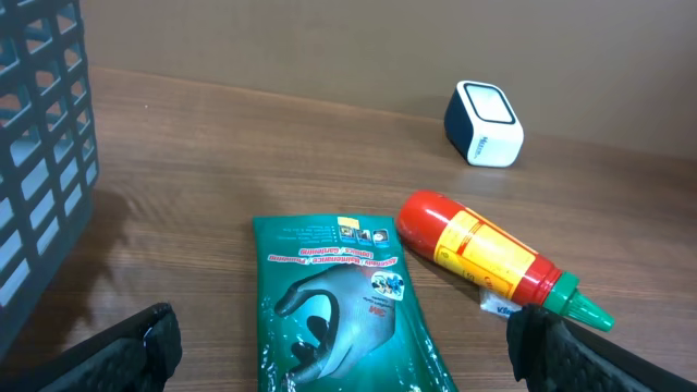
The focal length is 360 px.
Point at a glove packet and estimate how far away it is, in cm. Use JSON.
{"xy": [344, 338], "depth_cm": 24.6}
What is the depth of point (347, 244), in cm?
32.1
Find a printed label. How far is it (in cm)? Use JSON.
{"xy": [480, 252], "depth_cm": 29.6}
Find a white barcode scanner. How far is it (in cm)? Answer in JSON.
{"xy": [482, 124], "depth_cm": 50.7}
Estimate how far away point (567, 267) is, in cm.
39.0
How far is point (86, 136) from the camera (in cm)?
26.0
